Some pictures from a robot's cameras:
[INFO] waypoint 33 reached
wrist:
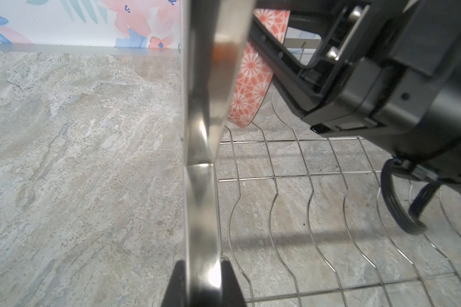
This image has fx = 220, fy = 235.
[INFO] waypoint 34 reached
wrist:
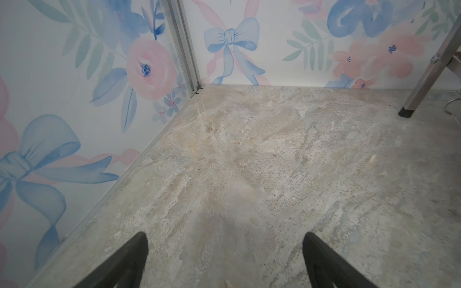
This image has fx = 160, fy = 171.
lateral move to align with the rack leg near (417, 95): 0.289 m right
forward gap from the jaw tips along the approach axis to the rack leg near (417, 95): 0.184 m
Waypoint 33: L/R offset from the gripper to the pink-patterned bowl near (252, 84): 0.031 m right
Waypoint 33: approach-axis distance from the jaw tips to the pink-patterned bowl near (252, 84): 0.087 m
